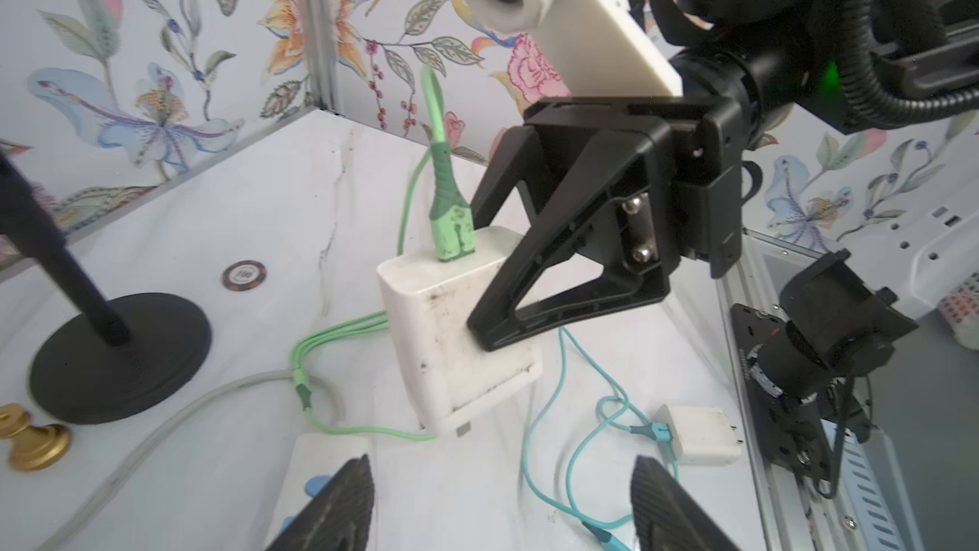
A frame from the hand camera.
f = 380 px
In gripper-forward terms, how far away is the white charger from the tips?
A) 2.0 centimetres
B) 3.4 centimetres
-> B
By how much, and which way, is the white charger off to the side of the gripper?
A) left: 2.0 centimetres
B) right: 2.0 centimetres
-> A
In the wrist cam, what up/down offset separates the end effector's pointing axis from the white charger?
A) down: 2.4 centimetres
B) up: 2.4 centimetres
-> B
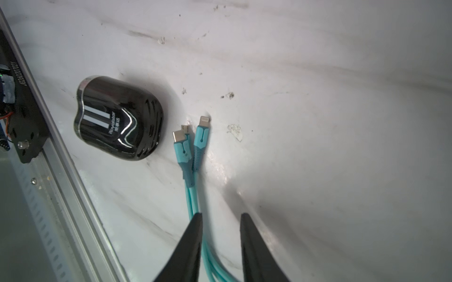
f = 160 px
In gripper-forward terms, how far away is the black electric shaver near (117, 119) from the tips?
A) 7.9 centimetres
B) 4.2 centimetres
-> B
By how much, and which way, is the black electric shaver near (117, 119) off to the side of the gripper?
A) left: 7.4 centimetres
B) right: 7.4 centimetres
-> A
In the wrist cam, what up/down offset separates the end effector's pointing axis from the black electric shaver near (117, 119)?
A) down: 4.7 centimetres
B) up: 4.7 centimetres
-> B
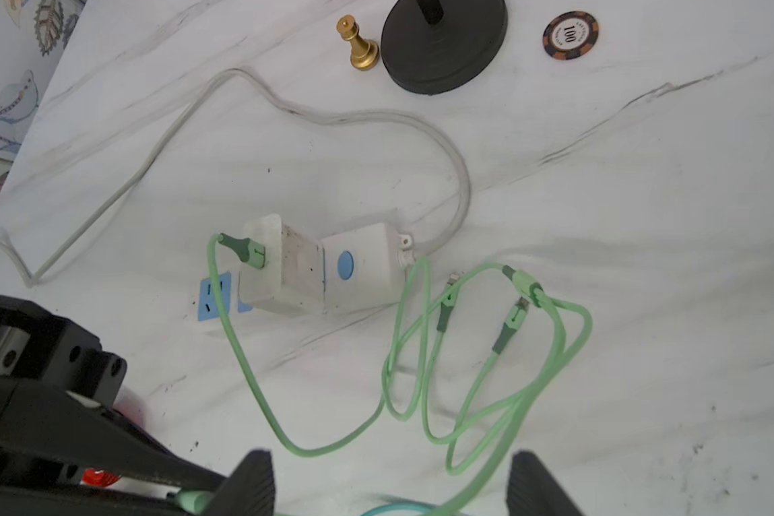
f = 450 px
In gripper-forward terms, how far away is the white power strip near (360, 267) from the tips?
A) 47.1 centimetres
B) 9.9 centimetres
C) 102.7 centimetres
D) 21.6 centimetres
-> D
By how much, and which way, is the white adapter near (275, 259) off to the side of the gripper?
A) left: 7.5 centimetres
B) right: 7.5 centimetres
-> A
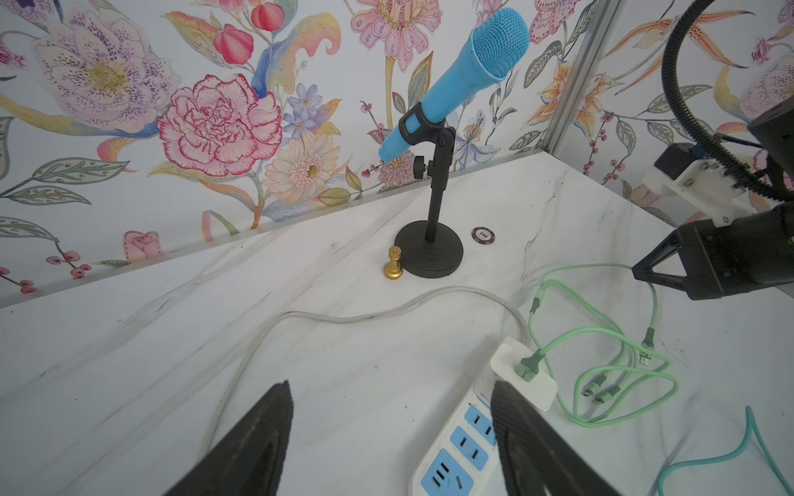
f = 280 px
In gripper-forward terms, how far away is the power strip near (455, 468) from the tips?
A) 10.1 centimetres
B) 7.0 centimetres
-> B
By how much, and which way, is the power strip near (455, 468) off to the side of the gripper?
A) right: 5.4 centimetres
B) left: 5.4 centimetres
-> A
